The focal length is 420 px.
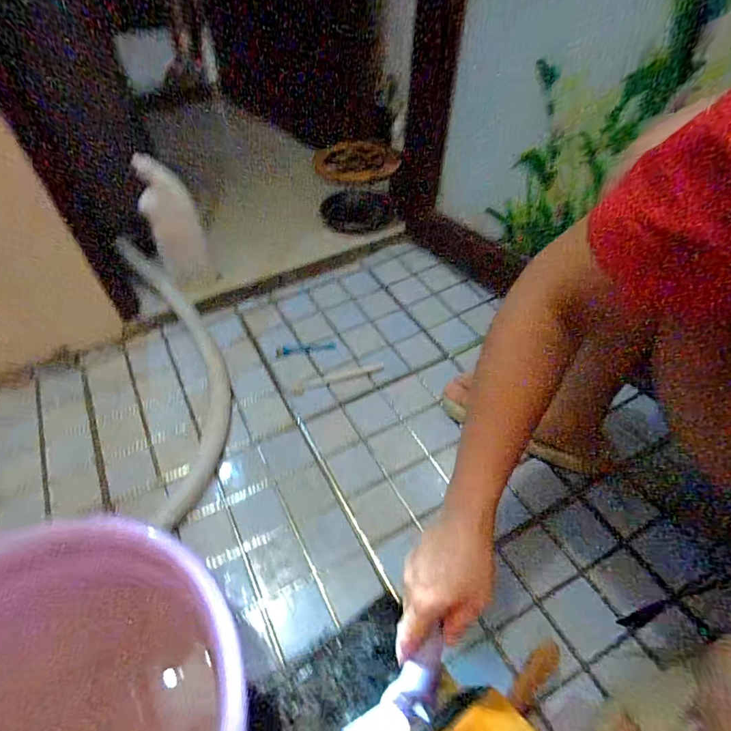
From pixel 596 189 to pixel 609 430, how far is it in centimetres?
34.2

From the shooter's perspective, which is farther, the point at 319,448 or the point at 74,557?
the point at 319,448

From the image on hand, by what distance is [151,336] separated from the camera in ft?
2.488

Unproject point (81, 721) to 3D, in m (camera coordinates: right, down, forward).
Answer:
(-0.281, 0.352, 0.382)

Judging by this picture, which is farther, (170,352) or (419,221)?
(419,221)

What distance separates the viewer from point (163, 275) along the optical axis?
787 mm

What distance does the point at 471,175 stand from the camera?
2.395 feet

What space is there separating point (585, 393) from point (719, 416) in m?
0.143

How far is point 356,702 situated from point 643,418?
1.631 feet

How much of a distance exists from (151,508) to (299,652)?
0.282 meters

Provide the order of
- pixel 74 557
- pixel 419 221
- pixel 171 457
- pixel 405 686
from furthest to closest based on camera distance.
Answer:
1. pixel 419 221
2. pixel 171 457
3. pixel 74 557
4. pixel 405 686

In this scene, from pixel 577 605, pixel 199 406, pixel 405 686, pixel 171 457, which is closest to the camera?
pixel 405 686

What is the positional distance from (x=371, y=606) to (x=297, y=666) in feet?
0.339

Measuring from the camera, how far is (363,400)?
694 mm

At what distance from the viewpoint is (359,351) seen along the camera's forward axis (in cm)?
76.4

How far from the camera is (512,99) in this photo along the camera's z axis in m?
0.618

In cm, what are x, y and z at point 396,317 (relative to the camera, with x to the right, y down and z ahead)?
(5.7, -9.2, 82.2)

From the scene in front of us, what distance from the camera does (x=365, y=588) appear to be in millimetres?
509

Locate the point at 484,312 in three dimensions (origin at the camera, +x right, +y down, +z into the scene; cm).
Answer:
(22.5, -10.1, 82.5)

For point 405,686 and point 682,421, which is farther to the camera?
point 682,421

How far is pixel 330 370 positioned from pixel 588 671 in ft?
1.701

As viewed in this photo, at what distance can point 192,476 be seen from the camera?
1.960ft

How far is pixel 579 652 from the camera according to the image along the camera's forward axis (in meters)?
0.478
